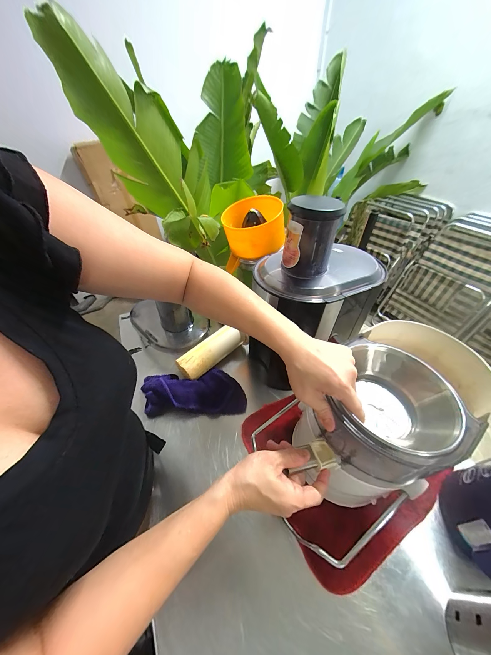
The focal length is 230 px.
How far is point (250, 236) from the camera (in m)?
0.54
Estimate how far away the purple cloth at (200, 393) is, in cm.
53.0
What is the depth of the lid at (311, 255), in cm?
39.7
